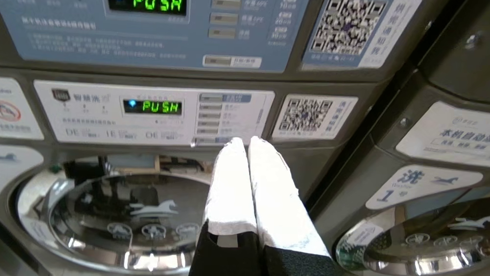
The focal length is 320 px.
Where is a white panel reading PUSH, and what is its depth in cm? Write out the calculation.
Position in the image: (98, 113)
Edge pixels: (45, 111), (264, 121)
Apparent size = √((264 - 45)² + (121 - 111)²) = 219 px
True size ≈ 27.5 cm
Depth = focal length · true size / apparent size = 320 · 27.5 / 219 = 40.2 cm
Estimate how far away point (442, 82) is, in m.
0.406
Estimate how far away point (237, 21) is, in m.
0.307
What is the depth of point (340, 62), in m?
0.368
